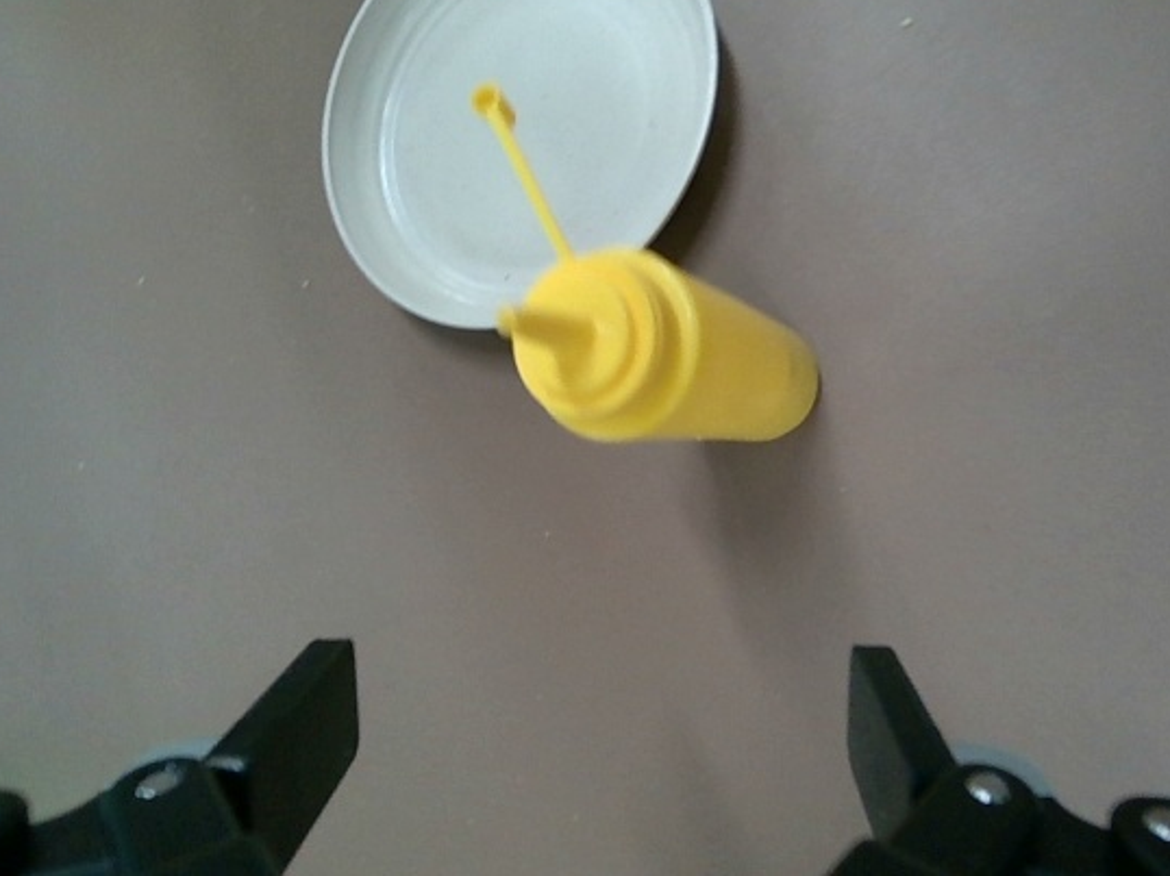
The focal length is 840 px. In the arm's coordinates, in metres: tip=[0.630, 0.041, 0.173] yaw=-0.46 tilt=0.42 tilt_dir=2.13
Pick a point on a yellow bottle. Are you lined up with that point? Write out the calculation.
Yellow bottle: pixel (629, 348)
Spot straight below the gripper: (792, 553)
Error right in the picture ≈ -0.003 m
Error up in the picture ≈ 0.063 m
Picture right, in the arm's axes = (cos(yaw), sin(yaw)) = (cos(-0.46), sin(-0.46)) = (0.896, -0.444)
Picture up, in the arm's axes = (-sin(yaw), cos(yaw)) = (0.444, 0.896)
Move = error right × picture right + error up × picture up = -0.003 × (0.896, -0.444) + 0.063 × (0.444, 0.896) = (0.025, 0.058) m
Goal = tip + move = (0.630, 0.041) + (0.025, 0.058) = (0.655, 0.099) m
Distance to move = √(0.025² + 0.058²) = 0.063 m
Lined up (within 0.02 m)? 0.063 ≥ 0.02, so no
